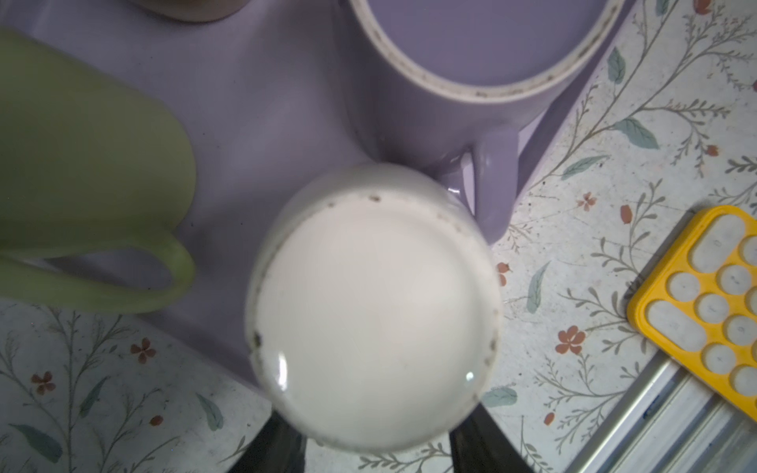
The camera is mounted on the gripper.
In Hebrew reading order, which of the purple mug seen at (453, 71) or the green mug seen at (98, 176) would be read first?

The purple mug

Hooking the yellow calculator and towing it leftward across the picture would take it which way, away from the centre or toward the centre?

Toward the centre

From the camera's view, which of left or right makes the statement 'the purple mug seen at (453, 71) lies to the ___ of the yellow calculator' untrue?

Right

